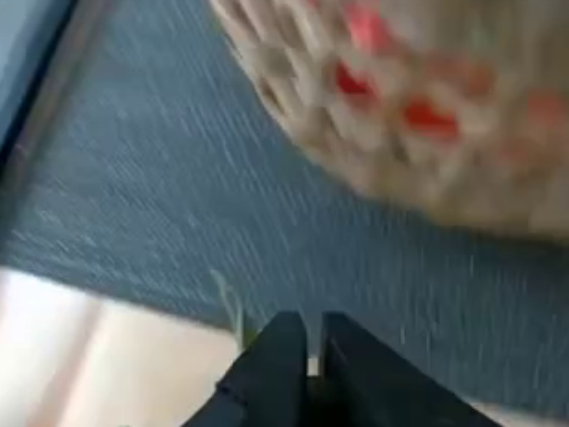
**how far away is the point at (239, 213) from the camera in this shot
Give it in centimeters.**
30.5 centimeters.

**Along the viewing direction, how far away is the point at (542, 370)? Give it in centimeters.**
23.0 centimeters.

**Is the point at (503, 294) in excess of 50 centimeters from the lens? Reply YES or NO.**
NO.

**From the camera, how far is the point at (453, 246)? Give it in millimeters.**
261 millimeters.

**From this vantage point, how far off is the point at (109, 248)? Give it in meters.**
0.318 meters.

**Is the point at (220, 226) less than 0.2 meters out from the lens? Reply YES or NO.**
NO.

